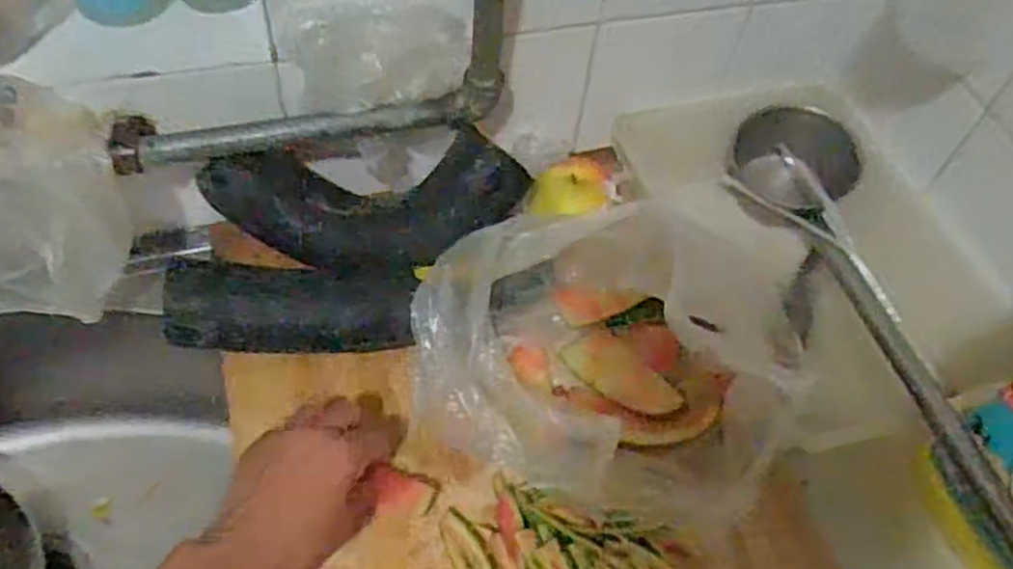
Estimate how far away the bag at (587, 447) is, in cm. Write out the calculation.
Opposite edges: (416, 354), (799, 354)
True size ≈ 26.2 cm
Size in pixels = 799 − 416 = 383 px
Focal length ≈ 760 px
Distance from the camera = focal length × true size ÷ size in pixels = 760 × 26.2 ÷ 383 = 52.0 cm
